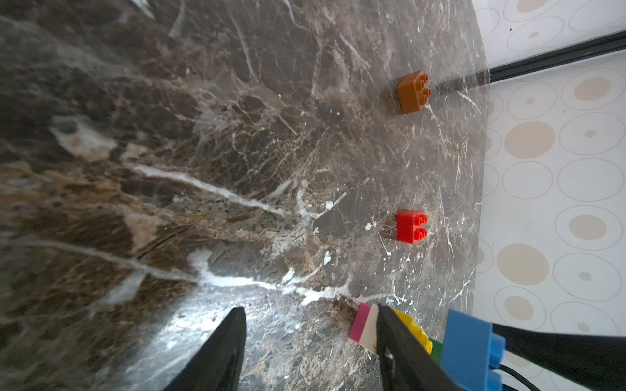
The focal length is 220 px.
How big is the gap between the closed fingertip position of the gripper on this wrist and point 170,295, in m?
0.07

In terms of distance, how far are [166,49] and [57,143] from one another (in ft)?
0.18

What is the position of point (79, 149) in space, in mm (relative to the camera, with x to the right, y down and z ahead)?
(-83, -16, 79)

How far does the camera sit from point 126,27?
0.09 meters

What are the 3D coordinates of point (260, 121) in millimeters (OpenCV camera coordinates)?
(-29, -41, 129)

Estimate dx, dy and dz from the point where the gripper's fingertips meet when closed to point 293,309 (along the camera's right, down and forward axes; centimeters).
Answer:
(-1.2, 2.4, 5.7)

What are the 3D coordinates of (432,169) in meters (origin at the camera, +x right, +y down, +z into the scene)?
(0.190, -0.038, 0.339)

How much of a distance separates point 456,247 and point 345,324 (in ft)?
1.26

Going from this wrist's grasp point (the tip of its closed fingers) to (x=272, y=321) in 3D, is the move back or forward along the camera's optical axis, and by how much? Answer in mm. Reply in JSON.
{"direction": "forward", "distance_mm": 45}

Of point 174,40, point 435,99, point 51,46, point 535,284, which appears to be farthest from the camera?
point 535,284

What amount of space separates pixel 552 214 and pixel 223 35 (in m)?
0.85

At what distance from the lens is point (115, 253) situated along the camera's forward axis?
0.09m

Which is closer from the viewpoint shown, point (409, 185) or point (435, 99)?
point (409, 185)

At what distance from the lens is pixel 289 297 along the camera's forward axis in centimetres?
15.0

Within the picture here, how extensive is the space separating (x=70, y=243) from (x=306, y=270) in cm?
12.3

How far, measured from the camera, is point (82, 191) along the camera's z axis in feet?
0.26

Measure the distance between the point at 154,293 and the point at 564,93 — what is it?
978mm

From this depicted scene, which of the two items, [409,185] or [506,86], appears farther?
[506,86]

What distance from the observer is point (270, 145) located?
134mm

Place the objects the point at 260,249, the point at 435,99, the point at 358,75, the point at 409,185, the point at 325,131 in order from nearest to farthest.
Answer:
the point at 260,249
the point at 325,131
the point at 358,75
the point at 409,185
the point at 435,99

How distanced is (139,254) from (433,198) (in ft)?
1.23

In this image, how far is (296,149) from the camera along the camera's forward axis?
0.15 metres

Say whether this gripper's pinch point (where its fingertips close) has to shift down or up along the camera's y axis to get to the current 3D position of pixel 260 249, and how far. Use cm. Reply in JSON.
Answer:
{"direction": "up", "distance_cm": 2.0}

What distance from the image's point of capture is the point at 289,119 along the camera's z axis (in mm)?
144

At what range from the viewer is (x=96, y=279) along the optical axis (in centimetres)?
8.3

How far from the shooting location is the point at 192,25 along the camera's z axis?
10.3cm

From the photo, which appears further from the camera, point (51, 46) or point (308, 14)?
point (308, 14)
